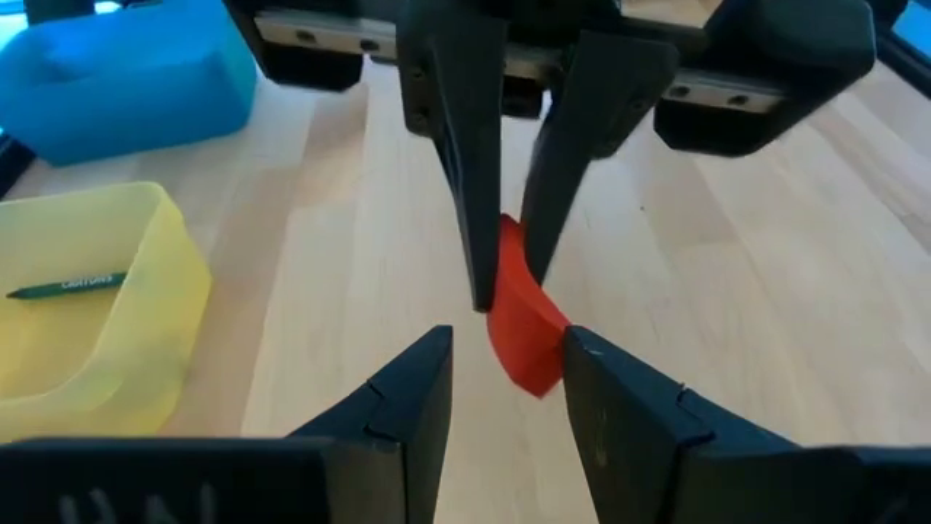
Drawing a vertical line through the red eraser, how many of the green crayon and the red eraser lie strictly to its right in the picture: none or one? -> none
If the green crayon and the red eraser swapped places, which way would the green crayon have to move across the image, left or right? -> right
Suppose the yellow bin at (x=131, y=342) gets flicked horizontally so it leaves the picture as soon as possible. Does it go right or left? -> left
If a portrait-mode effect kept the foreground crisp and blurred the background, which of the red eraser or the green crayon would end up sharper? -> the red eraser
Were both items moved onto the same ray from the camera without changing their distances, which would be the occluded one, the green crayon or the red eraser? -> the green crayon
